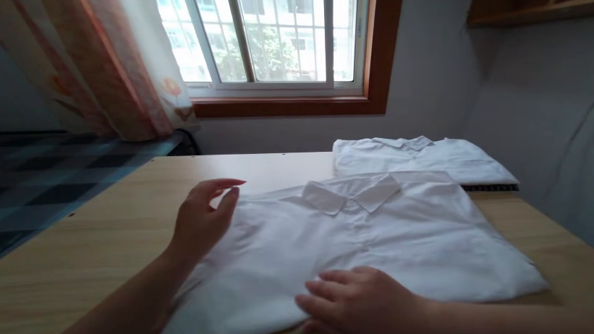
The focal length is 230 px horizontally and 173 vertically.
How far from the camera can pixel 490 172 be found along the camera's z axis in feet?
1.554

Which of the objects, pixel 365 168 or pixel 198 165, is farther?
pixel 198 165

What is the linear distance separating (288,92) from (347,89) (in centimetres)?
29.9

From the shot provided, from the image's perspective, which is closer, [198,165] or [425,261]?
[425,261]

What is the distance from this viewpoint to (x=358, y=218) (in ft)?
1.350

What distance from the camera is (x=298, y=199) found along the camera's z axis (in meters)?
0.481

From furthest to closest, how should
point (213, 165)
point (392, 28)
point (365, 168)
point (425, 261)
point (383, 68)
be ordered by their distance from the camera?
point (383, 68) → point (392, 28) → point (213, 165) → point (365, 168) → point (425, 261)

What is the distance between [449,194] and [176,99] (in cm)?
116.5

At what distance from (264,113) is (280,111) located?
7.8 centimetres

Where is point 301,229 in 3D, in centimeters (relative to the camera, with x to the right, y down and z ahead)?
(1.0, 14.2, 40.8)

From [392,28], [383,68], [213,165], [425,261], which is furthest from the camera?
[383,68]

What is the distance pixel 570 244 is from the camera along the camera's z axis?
11.95 inches

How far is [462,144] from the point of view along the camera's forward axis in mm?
634

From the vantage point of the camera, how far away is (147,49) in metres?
0.960

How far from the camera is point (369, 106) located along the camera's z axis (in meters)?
1.147

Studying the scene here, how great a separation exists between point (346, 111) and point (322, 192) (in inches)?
33.32

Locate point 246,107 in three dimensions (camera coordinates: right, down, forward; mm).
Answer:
(-226, -370, 1150)

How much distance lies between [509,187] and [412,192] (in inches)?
9.89

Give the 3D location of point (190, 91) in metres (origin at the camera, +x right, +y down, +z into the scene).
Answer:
(-0.456, -0.448, 1.139)

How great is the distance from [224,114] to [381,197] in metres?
0.984

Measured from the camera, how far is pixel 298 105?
1152mm

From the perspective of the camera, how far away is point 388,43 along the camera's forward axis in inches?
36.94

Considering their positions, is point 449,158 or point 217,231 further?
point 449,158
